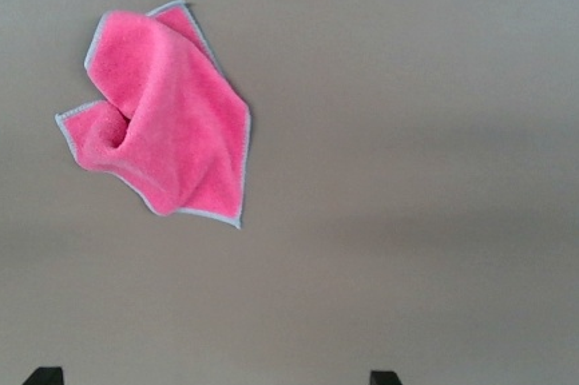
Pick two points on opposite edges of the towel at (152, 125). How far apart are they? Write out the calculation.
Actual size ~ 18.5 cm
Opposite edges: (144, 202), (166, 4)
Apparent size = sqrt((166 - 144)**2 + (202 - 4)**2) = 199 px
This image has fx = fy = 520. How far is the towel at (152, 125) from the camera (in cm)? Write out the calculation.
Depth = focal length * actual size / apparent size = 520 * 18.5 / 199 = 48.3 cm
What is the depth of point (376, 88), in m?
0.483
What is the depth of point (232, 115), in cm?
48.5
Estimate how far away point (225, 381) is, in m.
0.583
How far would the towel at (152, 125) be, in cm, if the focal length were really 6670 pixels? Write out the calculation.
Depth = focal length * actual size / apparent size = 6670 * 18.5 / 199 = 620.1 cm
